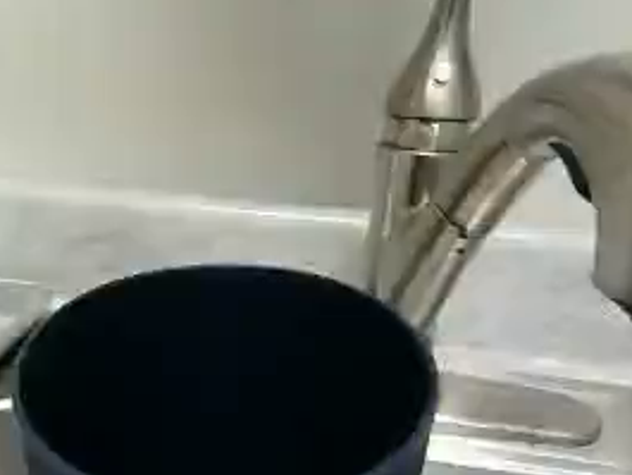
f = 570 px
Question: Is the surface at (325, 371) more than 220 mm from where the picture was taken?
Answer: nope

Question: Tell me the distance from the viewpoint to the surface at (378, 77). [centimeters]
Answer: around 42.1 cm

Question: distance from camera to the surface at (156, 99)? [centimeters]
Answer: around 43.2 cm

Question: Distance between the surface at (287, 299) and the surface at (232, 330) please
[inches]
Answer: around 0.7 in

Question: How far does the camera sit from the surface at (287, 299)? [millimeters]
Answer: around 146 mm

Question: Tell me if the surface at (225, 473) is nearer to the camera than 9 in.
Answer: yep

